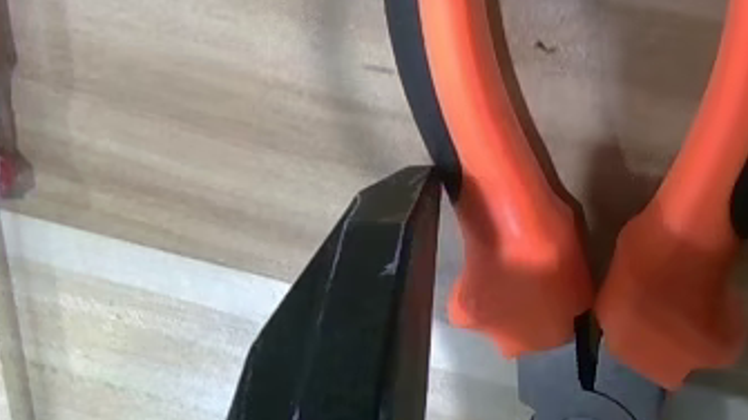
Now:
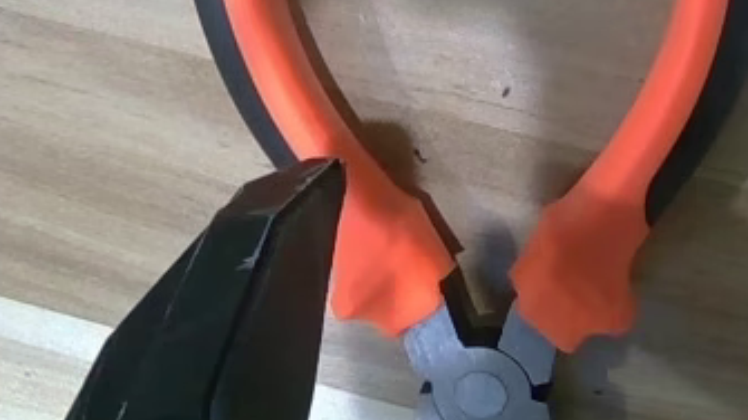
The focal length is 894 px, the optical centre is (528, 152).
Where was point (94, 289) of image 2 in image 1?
[184, 219]
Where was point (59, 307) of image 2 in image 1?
[148, 241]
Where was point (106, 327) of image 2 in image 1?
[198, 266]
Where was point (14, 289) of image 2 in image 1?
[103, 222]
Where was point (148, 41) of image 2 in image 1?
out of view
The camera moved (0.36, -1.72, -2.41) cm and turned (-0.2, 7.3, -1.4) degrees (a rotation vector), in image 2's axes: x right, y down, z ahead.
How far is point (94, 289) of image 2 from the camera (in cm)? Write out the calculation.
In image 1: (184, 219)
Lens distortion: small
Without the rotation = (184, 219) rotated by (0.2, -7.3, 1.4) degrees = (44, 209)
Disparity in y = 209 - 289 = -80 px
Pixels from centre = 209 - 152 = 57 px
Depth = (focal length * move down - pixels from centre * move ahead) / disparity = (894 * (-1.72) - 57 * (-2.41)) / (-80) = (-1537.68 - (-137.37)) / (-80) = -1400.31 / (-80) = 17.5 cm
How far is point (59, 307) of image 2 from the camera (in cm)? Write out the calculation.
In image 1: (148, 241)
Lens distortion: small
Without the rotation = (148, 241) rotated by (0.2, -7.3, 1.4) degrees = (3, 232)
Disparity in y = 232 - 307 = -75 px
Pixels from centre = 232 - 152 = 80 px
Depth = (focal length * move down - pixels from centre * move ahead) / disparity = (894 * (-1.72) - 80 * (-2.41)) / (-75) = (-1537.68 - (-192.8)) / (-75) = -1344.88 / (-75) = 17.9 cm
